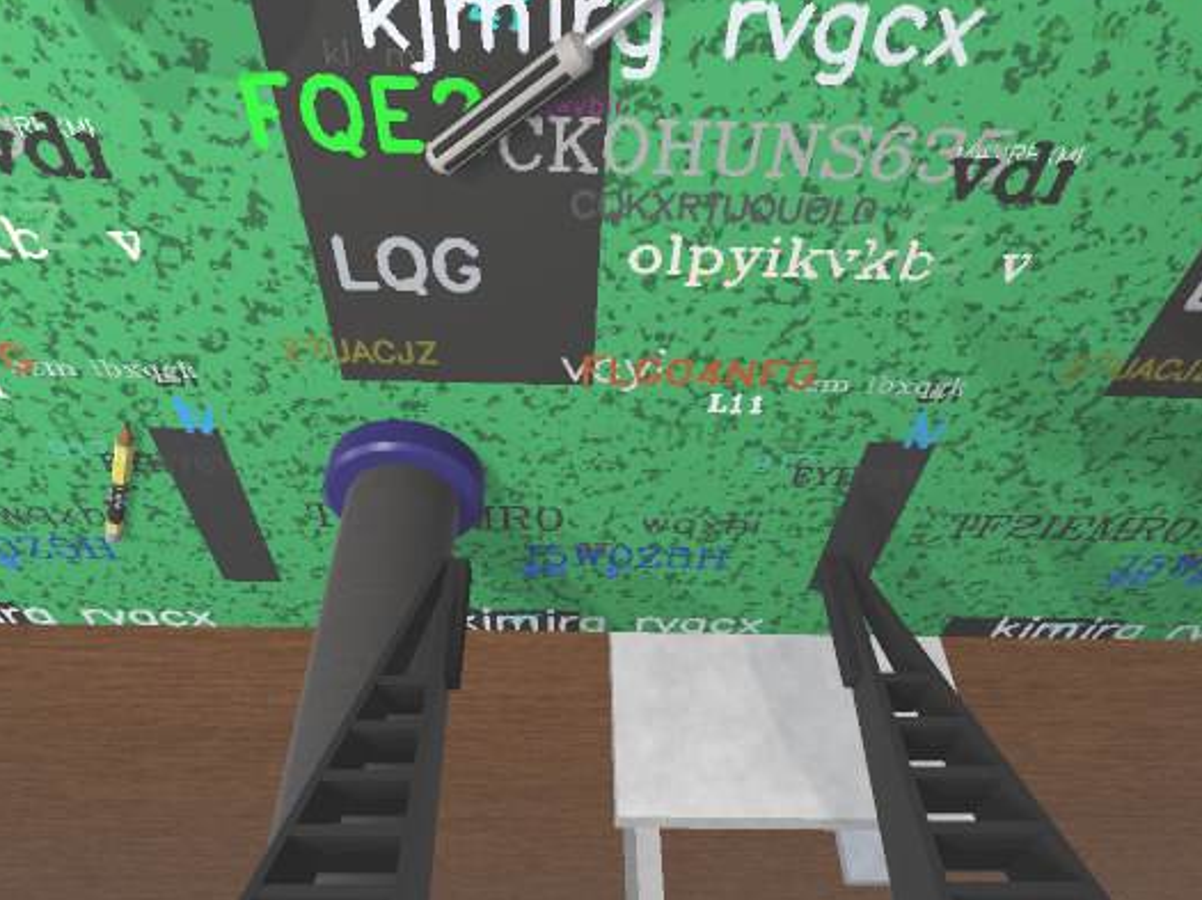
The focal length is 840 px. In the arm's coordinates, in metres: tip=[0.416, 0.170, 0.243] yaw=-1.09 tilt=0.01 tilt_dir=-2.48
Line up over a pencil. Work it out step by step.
Pencil: at (120, 484)
Going straight down, the gripper lands at: (610, 37)
Gap right in the picture ≈ -0.275 m
Gap up in the picture ≈ -0.232 m
Picture right, in the arm's axes = (cos(yaw), sin(yaw)) = (cos(-1.09), sin(-1.09)) = (0.462, -0.887)
Picture up, in the arm's axes = (-sin(yaw), cos(yaw)) = (0.887, 0.462)
Move = gap right × picture right + gap up × picture up = -0.275 × (0.462, -0.887) + (-0.232) × (0.887, 0.462) = (-0.333, 0.137) m
Goal = tip + move = (0.416, 0.170) + (-0.333, 0.137) = (0.083, 0.307) m
Distance to move = √((-0.333)² + 0.137²) = 0.360 m
Already lined up (within 0.02 m)? 0.360 ≥ 0.02, so no
